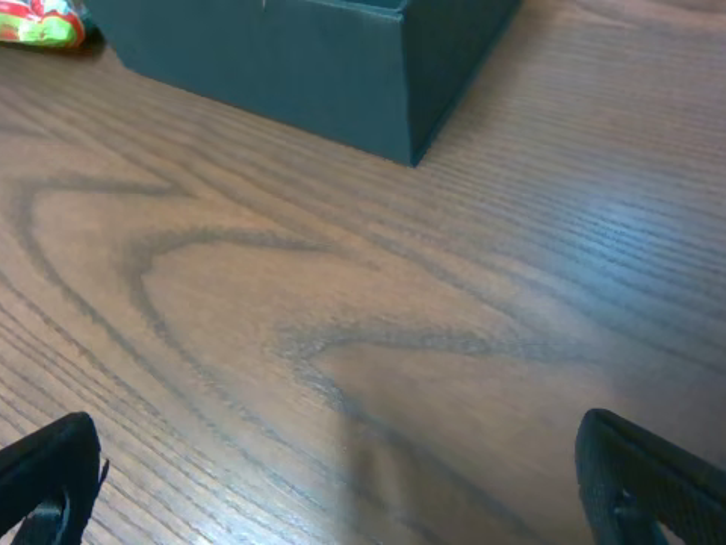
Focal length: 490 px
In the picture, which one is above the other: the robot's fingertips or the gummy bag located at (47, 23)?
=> The gummy bag located at (47, 23).
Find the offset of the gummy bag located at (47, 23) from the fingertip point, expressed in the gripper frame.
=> Left by 18.8 cm, up by 8.6 cm and forward by 28.5 cm.
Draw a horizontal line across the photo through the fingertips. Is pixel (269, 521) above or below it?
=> Below.
